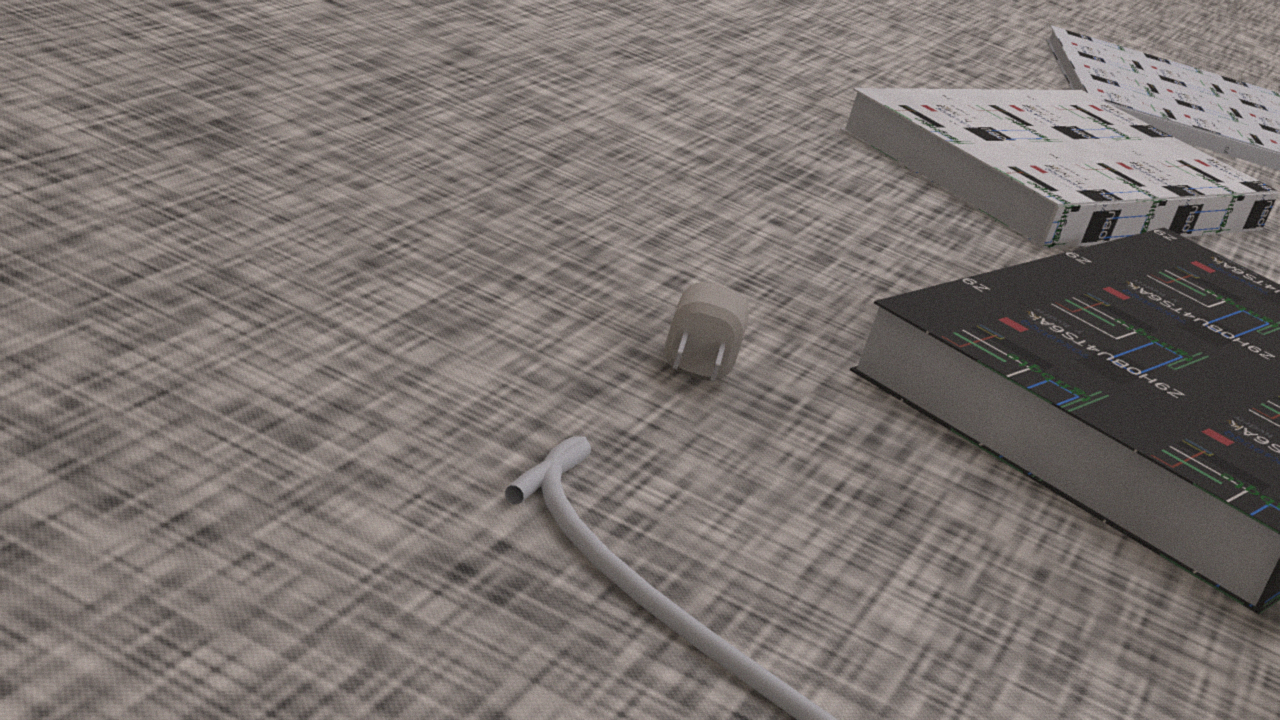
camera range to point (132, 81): 724 mm
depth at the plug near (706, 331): 613 mm
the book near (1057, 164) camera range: 898 mm
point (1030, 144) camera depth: 918 mm
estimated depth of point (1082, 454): 613 mm
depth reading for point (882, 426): 629 mm
